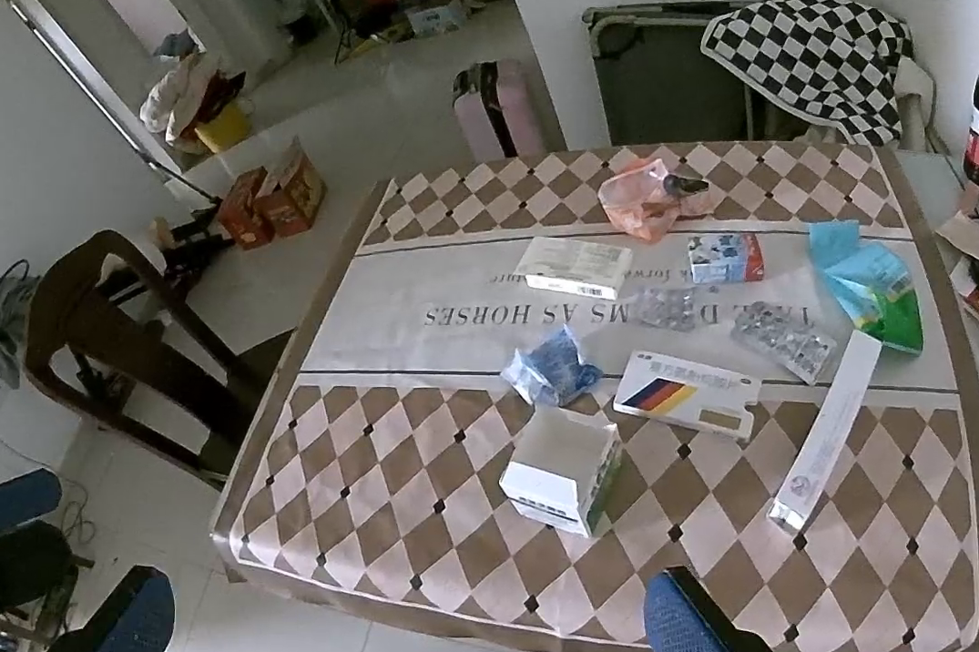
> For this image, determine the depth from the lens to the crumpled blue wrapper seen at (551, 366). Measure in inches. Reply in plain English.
From the viewpoint of this photo, the crumpled blue wrapper seen at (551, 366) is 23.7 inches away.
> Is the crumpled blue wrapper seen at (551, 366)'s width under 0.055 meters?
no
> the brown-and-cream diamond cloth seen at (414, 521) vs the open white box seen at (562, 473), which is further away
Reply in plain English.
Given the brown-and-cream diamond cloth seen at (414, 521) and the open white box seen at (562, 473), the farther one from the lens is the brown-and-cream diamond cloth.
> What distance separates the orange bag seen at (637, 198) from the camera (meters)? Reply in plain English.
The orange bag seen at (637, 198) sits 0.668 meters from the camera.
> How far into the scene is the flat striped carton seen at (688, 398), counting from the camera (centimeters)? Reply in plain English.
From the lens, the flat striped carton seen at (688, 398) is about 54.0 centimeters away.
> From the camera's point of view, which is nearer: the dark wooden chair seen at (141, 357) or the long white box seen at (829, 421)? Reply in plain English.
Checking the dark wooden chair seen at (141, 357) against the long white box seen at (829, 421), the one with less depth is the long white box.
